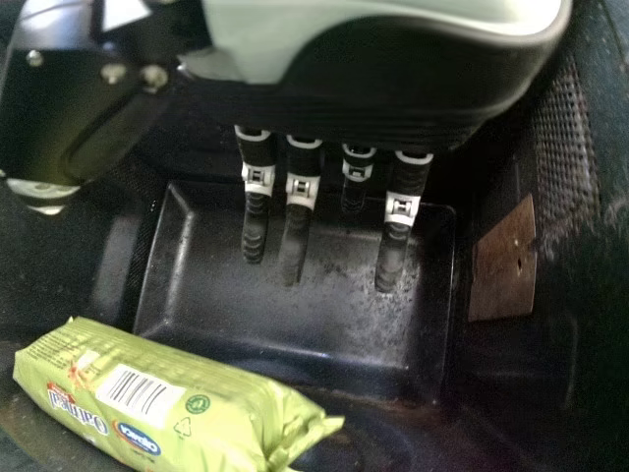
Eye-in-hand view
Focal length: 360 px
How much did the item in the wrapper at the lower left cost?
I can't tell its price.

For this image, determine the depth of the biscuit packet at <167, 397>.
Looks like 105 millimetres.

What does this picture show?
It shows a black robotic hand with pale joints hanging over a dark rectangular tray, with a green packet lying nearby.

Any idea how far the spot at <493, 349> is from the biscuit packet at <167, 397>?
Approximately 161 millimetres.

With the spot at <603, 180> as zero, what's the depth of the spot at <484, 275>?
Just about 127 millimetres.

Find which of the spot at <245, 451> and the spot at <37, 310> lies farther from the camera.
The spot at <37, 310> is deeper.

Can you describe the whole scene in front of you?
My dark, multi-fingered hand points down over an empty-looking black rectangular tray. A green packet with a barcode lies at the lower left, and a brownish flat piece is on the right. The surroundings are mostly dark, with a textured patch at the upper right.

